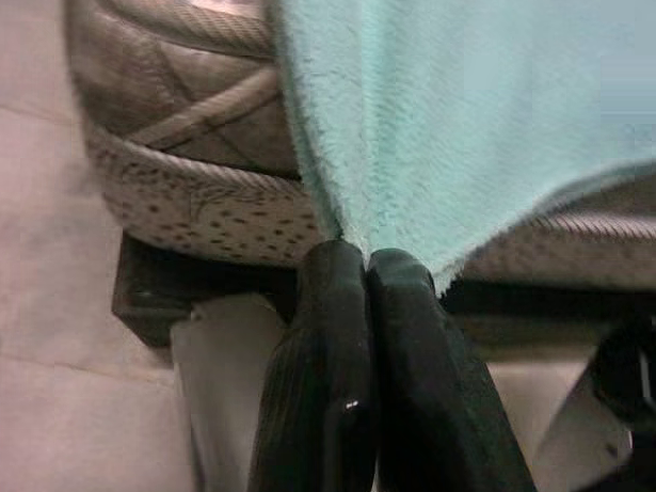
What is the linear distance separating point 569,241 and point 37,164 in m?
0.60

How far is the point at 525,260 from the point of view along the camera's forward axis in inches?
12.80

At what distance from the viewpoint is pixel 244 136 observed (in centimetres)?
18.5

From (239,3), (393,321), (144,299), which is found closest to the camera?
(393,321)

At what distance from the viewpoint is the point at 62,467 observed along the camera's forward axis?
1.496 ft

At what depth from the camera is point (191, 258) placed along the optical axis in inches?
13.02

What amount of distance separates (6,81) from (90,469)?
0.50 m

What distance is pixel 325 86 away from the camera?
4.20 inches

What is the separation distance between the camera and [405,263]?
0.277ft

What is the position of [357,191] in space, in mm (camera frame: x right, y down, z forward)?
(7, -12, 94)

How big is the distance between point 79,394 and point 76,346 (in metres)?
0.05

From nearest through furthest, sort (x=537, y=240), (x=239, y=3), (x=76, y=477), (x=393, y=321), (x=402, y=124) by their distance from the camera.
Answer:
(x=393, y=321)
(x=402, y=124)
(x=239, y=3)
(x=537, y=240)
(x=76, y=477)

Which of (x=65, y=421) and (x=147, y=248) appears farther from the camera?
(x=65, y=421)

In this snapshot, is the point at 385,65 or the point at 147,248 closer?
the point at 385,65

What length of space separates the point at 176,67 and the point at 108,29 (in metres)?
0.03

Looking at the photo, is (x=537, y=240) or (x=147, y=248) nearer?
(x=537, y=240)

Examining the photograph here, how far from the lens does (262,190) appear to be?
0.22 meters

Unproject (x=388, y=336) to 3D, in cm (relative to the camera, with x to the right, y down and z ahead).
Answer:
(0.9, 1.4, 6.6)

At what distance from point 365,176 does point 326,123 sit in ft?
0.05

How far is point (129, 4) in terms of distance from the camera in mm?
156

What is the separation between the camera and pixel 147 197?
0.812 ft

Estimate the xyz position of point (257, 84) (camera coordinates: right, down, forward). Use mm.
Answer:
(-27, -62, 163)

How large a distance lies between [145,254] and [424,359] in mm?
308
